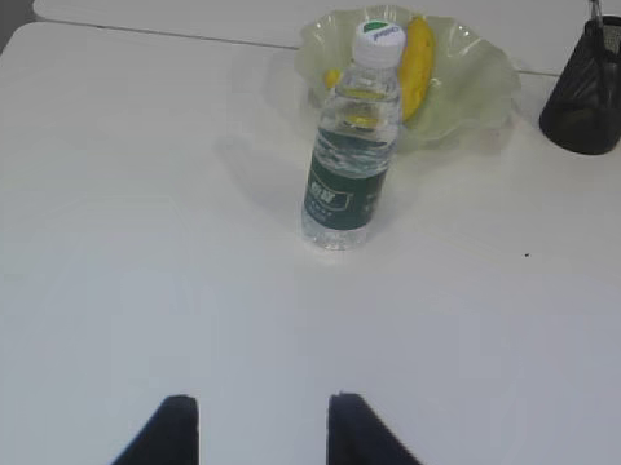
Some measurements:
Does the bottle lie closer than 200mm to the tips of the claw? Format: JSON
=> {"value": false}
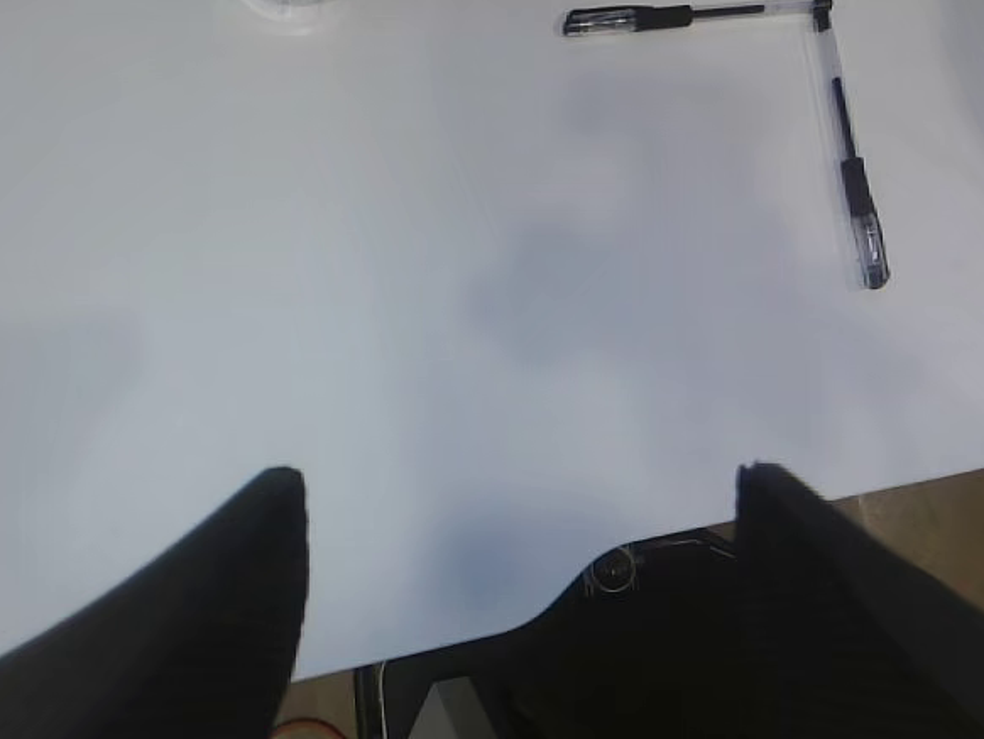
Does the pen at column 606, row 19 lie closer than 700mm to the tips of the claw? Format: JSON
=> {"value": true}
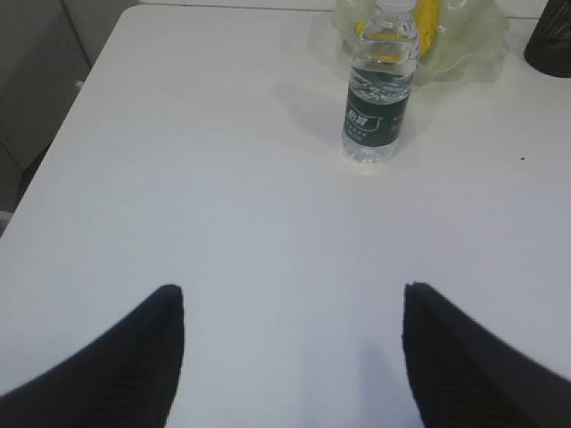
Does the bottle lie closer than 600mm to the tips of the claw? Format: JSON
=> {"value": true}
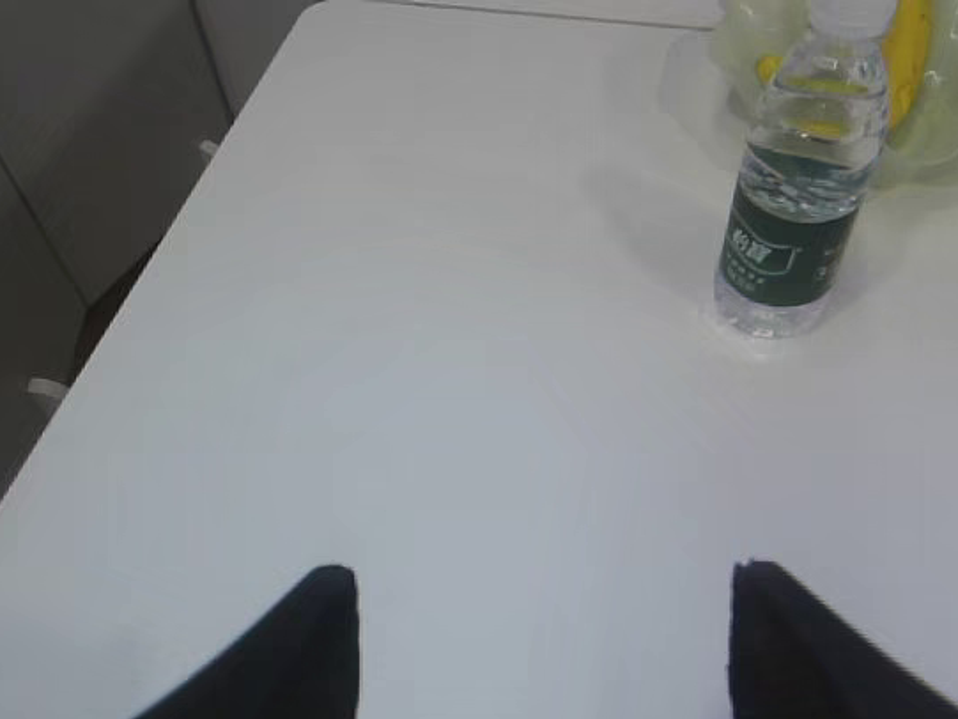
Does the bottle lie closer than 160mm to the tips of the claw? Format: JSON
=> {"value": false}
